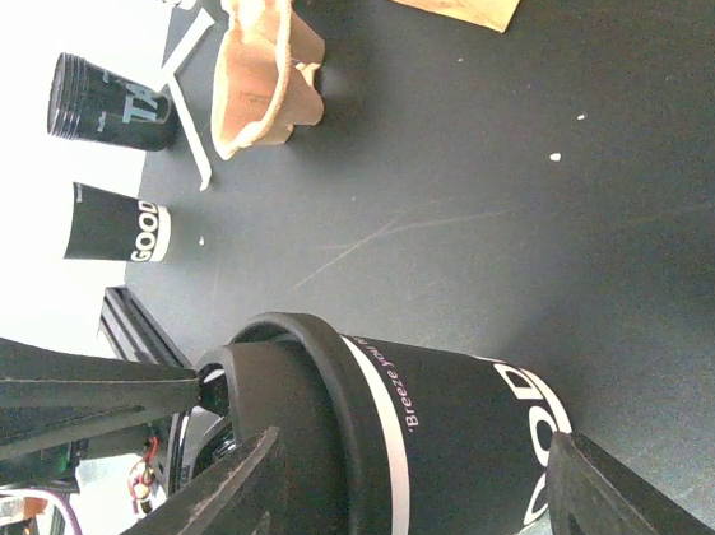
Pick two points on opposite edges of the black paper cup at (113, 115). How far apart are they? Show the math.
Physical span ≈ 6.8 cm
Opposite edges: (109, 143), (119, 76)
Apparent span = √((119 − 109)² + (143 − 76)²) = 68 px
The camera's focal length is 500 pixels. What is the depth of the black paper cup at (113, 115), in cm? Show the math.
Depth = focal length × physical span / apparent span = 500 × 6.8 / 68 = 50.0 cm
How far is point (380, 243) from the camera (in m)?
0.276
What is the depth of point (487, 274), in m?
0.221
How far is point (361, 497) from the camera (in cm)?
10.1
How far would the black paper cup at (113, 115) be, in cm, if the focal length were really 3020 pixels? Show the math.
Depth = focal length × physical span / apparent span = 3020 × 6.8 / 68 = 302.0 cm
